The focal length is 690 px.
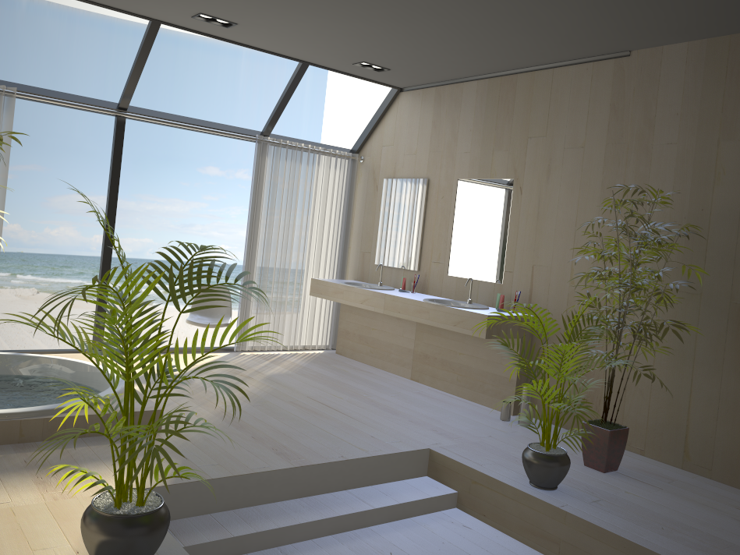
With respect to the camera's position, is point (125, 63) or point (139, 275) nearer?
point (139, 275)

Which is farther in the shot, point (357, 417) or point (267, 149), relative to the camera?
point (267, 149)

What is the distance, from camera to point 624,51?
4819 millimetres

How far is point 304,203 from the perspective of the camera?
6.87m

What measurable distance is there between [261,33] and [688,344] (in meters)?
3.83

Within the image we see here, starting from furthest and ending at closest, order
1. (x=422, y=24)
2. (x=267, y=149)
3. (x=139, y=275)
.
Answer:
(x=267, y=149) > (x=422, y=24) > (x=139, y=275)

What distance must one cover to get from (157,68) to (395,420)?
13.4 metres

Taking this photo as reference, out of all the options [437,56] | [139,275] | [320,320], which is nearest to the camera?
[139,275]

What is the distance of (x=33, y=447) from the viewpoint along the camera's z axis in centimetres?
359

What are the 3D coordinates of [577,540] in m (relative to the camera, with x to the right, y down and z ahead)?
(1.01, 1.28, 3.44)

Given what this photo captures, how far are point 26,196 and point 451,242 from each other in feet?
39.1

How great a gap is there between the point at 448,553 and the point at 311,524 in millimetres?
694

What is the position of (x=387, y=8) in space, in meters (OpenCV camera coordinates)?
(0.12, -1.76, 4.43)

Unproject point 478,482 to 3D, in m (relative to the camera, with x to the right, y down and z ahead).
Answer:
(0.61, 1.16, 3.97)

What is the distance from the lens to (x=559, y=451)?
12.4 ft

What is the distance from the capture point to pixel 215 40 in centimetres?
1621

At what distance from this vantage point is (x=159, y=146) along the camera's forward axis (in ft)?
52.4

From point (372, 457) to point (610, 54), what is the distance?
3.28 m

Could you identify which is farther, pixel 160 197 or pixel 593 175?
pixel 160 197

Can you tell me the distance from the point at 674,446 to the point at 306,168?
4.13 metres

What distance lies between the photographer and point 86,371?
487 centimetres

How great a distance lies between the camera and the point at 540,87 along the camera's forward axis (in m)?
5.42

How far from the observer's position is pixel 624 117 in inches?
190
